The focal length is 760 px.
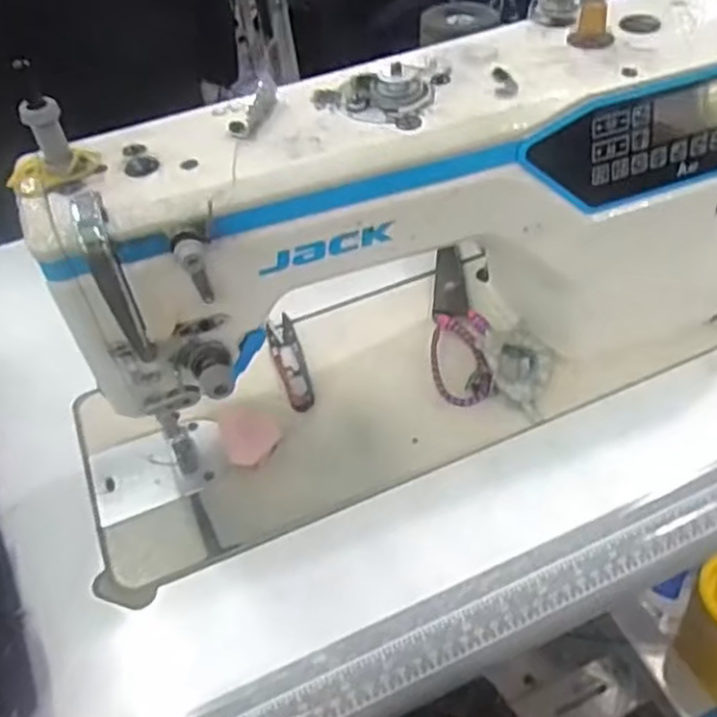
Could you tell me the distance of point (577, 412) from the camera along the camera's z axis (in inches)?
20.65

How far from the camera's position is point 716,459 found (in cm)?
48.9

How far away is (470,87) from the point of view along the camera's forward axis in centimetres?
40.1

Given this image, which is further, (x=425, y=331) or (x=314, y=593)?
(x=425, y=331)

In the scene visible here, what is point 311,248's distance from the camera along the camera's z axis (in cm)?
39.7

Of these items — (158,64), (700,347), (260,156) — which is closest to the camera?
(260,156)

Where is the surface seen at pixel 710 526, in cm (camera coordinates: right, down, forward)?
(21.9, 10.5, 46.6)

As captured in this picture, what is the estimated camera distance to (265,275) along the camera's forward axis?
0.397 meters

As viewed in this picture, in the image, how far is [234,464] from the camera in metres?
0.502

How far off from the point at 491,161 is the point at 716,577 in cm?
72.9

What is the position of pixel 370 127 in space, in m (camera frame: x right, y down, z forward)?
(0.006, -0.116, 0.380)

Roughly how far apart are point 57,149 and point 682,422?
0.417 m

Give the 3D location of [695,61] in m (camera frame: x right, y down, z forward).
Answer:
(0.184, -0.163, 0.404)

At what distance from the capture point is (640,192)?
43.3cm

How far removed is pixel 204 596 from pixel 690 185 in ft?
1.227

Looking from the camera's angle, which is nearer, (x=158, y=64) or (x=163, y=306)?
(x=163, y=306)

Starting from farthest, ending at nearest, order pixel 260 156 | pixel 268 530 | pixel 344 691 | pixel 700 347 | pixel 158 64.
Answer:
1. pixel 158 64
2. pixel 700 347
3. pixel 268 530
4. pixel 344 691
5. pixel 260 156

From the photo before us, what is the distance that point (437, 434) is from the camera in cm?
51.9

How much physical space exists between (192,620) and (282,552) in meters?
0.063

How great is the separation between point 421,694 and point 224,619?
118 mm

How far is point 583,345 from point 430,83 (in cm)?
22.6

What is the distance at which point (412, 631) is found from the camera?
0.427 meters

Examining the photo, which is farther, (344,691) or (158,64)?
(158,64)
